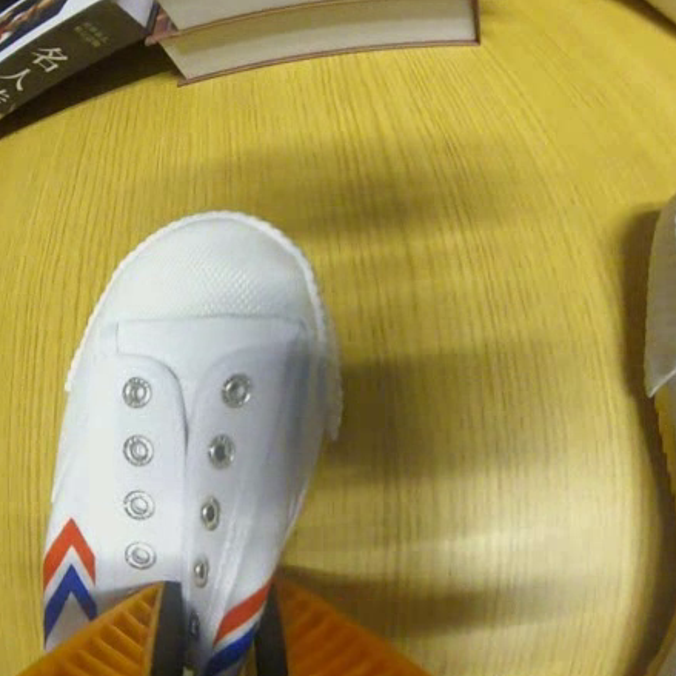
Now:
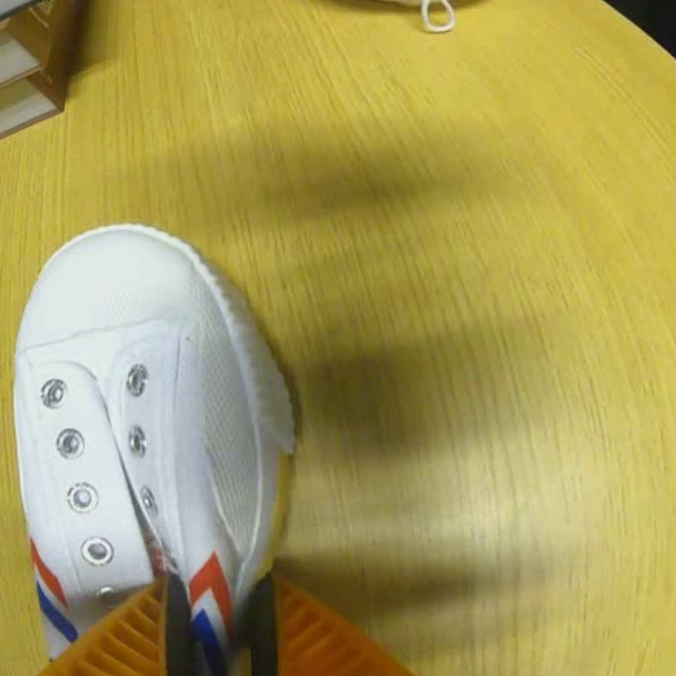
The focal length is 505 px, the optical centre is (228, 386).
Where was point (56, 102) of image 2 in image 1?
[478, 33]
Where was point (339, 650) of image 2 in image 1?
on the gripper
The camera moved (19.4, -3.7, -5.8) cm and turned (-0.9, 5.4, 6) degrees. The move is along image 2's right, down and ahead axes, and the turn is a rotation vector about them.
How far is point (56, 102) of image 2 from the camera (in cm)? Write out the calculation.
In image 1: (478, 33)
Lens distortion: too large to triangulate
Depth by eye ~ 24.2 cm
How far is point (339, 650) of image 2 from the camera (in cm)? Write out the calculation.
In image 1: it moves with the camera, so can't triangulate
Depth by eye ~ 9.8 cm
